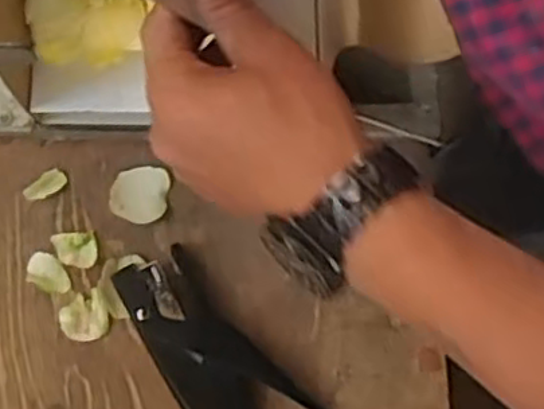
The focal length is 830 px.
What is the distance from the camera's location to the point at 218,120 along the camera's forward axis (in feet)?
1.108

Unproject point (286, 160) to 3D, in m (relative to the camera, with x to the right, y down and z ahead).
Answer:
(0.005, -0.018, 0.338)

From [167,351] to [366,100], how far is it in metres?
0.205

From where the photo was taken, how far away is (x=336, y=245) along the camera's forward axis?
1.110ft

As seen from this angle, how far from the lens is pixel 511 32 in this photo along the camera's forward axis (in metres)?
0.322

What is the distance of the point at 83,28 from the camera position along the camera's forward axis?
46.0 centimetres

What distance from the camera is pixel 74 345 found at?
1.719 feet

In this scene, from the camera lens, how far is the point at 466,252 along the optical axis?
1.076ft

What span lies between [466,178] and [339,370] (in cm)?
14.8

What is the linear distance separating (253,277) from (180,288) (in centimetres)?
5.0

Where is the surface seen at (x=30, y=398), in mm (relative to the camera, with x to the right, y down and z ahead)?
(-150, 121, 515)

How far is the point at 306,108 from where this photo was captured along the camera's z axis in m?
0.337

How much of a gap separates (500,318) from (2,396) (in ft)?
1.055

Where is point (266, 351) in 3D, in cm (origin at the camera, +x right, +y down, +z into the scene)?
(-0.5, 9.1, 53.9)

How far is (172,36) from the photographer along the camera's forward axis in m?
0.360

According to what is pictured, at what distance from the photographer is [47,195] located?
52.9cm
